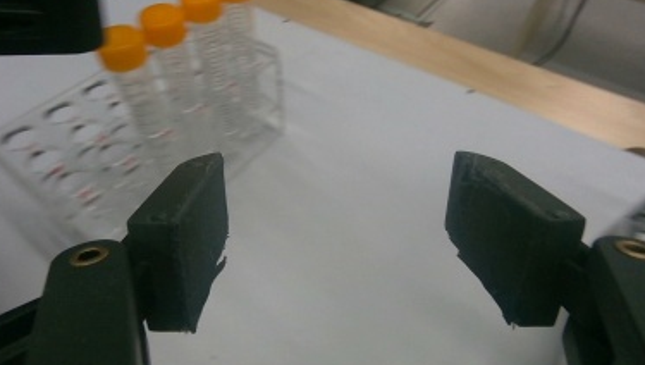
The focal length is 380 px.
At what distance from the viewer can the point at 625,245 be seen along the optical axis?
0.067 m

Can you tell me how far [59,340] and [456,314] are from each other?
201mm

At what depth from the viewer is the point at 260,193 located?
256 mm

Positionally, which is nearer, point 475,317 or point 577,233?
point 577,233

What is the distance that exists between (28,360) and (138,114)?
0.578ft

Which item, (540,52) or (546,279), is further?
(540,52)

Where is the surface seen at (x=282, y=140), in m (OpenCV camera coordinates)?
(-0.030, -0.032, 0.286)

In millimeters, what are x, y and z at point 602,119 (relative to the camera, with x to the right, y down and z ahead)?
(249, -56, 338)

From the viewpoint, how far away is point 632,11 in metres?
1.771

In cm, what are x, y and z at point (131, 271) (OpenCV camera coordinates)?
(-3.4, 1.6, 6.6)

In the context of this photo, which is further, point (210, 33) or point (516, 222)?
point (210, 33)

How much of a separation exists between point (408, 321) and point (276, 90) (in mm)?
208

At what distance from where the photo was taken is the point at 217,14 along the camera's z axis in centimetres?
18.5

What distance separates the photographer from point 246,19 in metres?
0.209

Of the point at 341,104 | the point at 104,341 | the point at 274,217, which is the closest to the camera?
the point at 104,341

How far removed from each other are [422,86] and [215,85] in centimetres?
18.8

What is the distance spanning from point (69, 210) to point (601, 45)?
2.013 metres

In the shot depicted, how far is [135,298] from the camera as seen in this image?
6.0cm

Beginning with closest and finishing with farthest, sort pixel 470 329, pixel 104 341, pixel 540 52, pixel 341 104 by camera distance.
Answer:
pixel 104 341 → pixel 470 329 → pixel 341 104 → pixel 540 52

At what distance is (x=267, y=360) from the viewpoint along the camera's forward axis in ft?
0.633

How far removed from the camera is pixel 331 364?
193mm

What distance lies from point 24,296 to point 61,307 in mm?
206

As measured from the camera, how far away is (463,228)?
92mm
